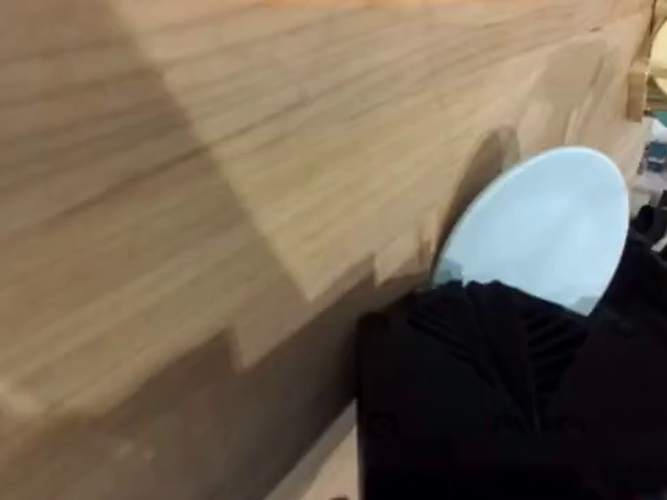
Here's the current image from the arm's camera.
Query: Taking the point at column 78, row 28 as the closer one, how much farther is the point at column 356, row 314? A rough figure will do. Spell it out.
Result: Nine centimetres
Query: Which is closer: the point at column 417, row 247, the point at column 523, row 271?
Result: The point at column 417, row 247
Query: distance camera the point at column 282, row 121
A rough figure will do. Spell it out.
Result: Ten centimetres
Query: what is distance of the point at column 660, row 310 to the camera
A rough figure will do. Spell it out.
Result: Thirty-two centimetres
